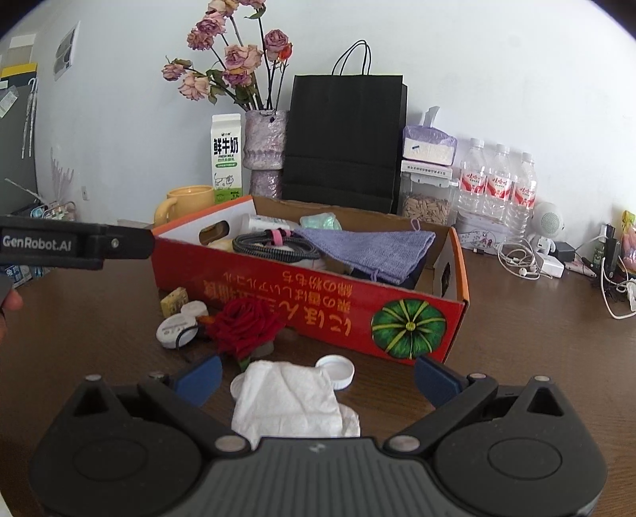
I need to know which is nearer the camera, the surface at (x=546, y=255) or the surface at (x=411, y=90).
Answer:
surface at (x=546, y=255)
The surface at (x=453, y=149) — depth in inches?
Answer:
18.6
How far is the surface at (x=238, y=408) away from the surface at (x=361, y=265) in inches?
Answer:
7.0
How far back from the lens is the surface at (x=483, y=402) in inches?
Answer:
2.8
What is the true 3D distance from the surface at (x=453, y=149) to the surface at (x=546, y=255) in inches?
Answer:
11.4
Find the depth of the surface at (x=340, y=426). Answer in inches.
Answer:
6.5
